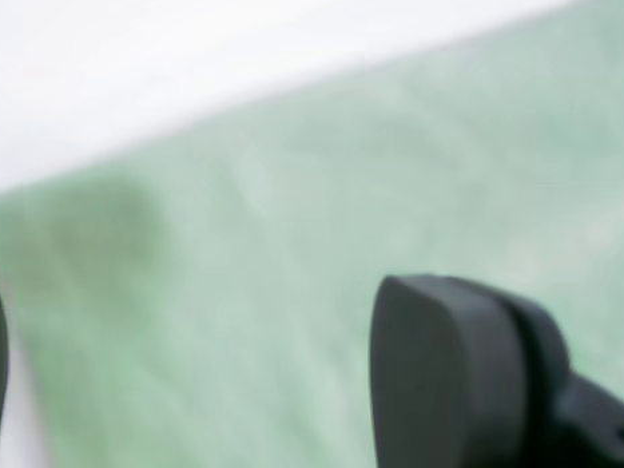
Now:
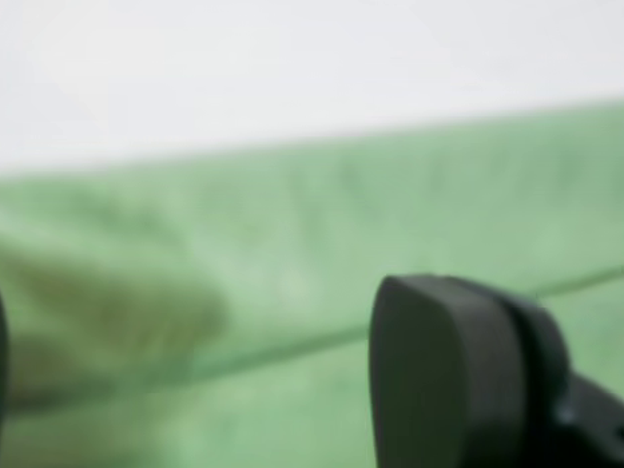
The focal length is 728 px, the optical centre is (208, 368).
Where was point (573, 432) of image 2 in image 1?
on the gripper
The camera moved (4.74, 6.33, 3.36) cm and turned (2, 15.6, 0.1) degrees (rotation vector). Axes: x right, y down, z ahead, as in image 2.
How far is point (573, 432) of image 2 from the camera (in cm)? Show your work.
Same point in image 1: it moves with the camera, so can't triangulate
Depth ≈ 7.6 cm
